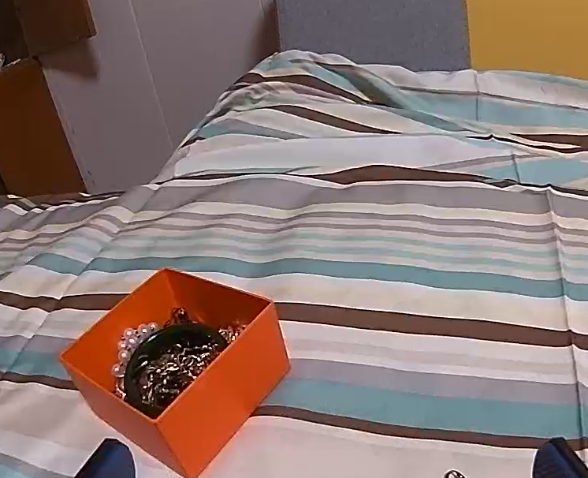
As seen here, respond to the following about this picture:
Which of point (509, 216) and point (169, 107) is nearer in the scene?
point (509, 216)

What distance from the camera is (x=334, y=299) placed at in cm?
35.2

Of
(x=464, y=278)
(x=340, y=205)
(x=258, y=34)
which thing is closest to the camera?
(x=464, y=278)

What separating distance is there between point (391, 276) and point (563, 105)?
2.318 ft

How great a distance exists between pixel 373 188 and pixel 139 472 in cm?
33.8

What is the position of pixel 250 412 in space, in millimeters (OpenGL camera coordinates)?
(-27, -103, -275)

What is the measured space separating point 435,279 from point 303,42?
28.90 inches

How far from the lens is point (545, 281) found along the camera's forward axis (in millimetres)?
334

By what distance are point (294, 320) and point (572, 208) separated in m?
0.28

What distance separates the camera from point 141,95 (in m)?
1.48

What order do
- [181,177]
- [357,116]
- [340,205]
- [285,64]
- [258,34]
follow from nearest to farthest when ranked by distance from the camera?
[340,205] → [181,177] → [357,116] → [285,64] → [258,34]

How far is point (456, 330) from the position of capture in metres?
0.31

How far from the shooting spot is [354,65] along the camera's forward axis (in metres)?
0.88

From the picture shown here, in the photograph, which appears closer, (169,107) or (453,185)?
(453,185)

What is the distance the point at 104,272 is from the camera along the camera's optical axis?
434 millimetres

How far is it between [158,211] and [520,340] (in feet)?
1.25

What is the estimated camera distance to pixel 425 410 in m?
0.26

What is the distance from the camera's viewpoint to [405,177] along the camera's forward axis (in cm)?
49.9

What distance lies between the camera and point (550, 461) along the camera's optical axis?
0.09 meters

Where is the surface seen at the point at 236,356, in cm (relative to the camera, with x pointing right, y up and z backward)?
(-3.2, -6.3, -25.7)

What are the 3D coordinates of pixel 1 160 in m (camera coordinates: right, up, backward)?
(-0.905, 0.273, -1.296)

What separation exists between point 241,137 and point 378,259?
0.36 m

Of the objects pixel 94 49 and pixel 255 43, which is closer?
pixel 255 43
